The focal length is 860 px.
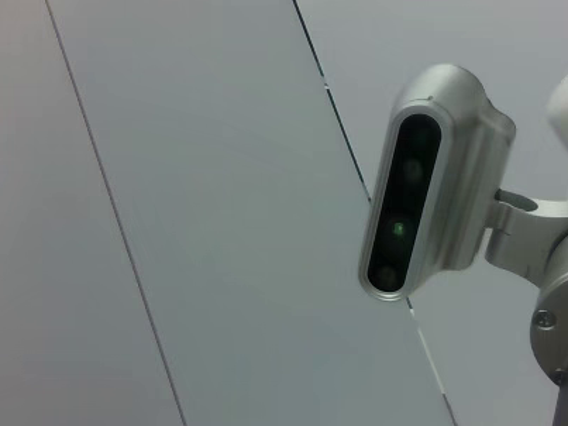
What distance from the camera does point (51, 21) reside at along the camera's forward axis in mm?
639

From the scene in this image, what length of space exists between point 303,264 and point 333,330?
0.069 meters

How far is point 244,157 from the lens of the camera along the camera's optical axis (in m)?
0.765

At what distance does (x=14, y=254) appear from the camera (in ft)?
1.792

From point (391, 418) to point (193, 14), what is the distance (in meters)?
0.419

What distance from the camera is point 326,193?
83.5 cm

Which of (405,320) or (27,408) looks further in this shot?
(405,320)

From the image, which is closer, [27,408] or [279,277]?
[27,408]

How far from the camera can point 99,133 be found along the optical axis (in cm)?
64.6

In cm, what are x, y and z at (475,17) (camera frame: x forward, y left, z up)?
(77.1, -16.4, 16.9)

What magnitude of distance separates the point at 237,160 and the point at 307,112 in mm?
121

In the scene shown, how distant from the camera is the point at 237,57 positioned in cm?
79.0

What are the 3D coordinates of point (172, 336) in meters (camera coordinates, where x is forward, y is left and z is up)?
(0.644, 0.084, -0.094)

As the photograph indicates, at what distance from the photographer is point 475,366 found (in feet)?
2.902

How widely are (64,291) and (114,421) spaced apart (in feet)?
0.308

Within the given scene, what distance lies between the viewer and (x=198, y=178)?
71.6 centimetres

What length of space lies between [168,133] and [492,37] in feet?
0.960

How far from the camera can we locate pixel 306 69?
0.862m

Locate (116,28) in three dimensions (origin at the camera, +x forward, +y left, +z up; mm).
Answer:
(693, 135, 149)

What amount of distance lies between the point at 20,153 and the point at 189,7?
249 millimetres

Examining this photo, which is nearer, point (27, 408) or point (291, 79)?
point (27, 408)
